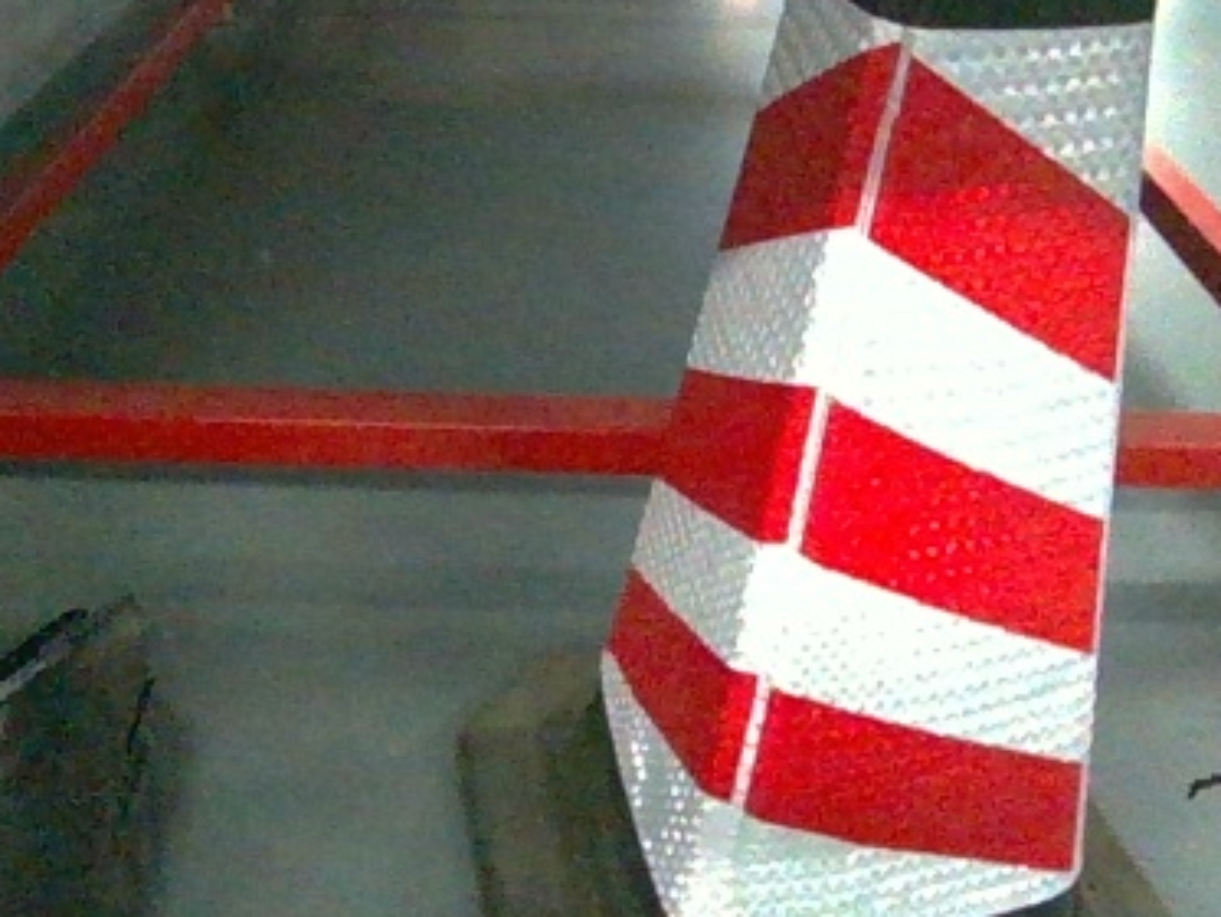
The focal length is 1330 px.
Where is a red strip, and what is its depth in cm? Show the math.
Position in the image: (980, 211)
Edges: (965, 295), (1050, 162)
Apparent size = sqrt((1050 - 965)^2 + (295 - 162)^2) = 158 px
Actual size: about 5.4 cm
Depth = focal length * actual size / apparent size = 1330 * 5.4 / 158 = 45.5 cm
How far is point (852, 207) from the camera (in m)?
0.464
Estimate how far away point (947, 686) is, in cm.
55.2
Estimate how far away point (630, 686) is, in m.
0.678
